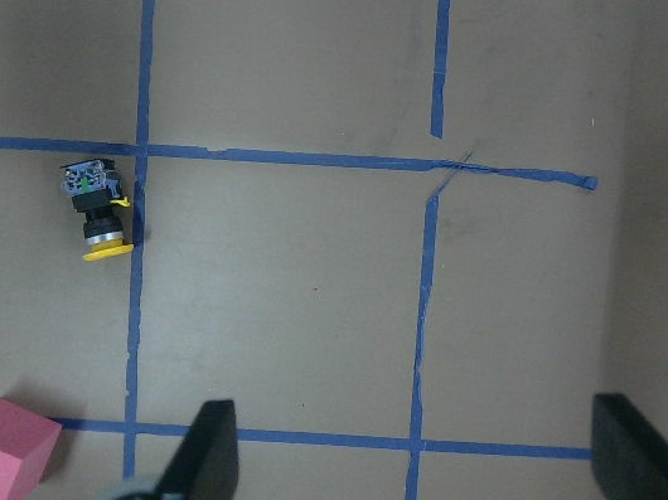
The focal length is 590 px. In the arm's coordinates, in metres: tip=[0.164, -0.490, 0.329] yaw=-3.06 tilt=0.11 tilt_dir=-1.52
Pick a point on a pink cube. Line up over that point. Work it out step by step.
Pink cube: at (6, 440)
Spot straight below the gripper: (384, 271)
Offset right in the image ≈ -0.299 m
Offset up in the image ≈ -0.121 m
Image right, in the arm's axes = (cos(yaw), sin(yaw)) = (cos(-3.06), sin(-3.06)) = (-0.997, -0.082)
Image up, in the arm's axes = (-sin(yaw), cos(yaw)) = (0.082, -0.997)
Move = offset right × image right + offset up × image up = -0.299 × (-0.997, -0.082) + (-0.121) × (0.082, -0.997) = (0.288, 0.145) m
New position = tip + move = (0.164, -0.490) + (0.288, 0.145) = (0.452, -0.345) m
Length of the move = √(0.288² + 0.145²) = 0.322 m
Lined up already (within 0.02 m)? 0.322 ≥ 0.02, so no
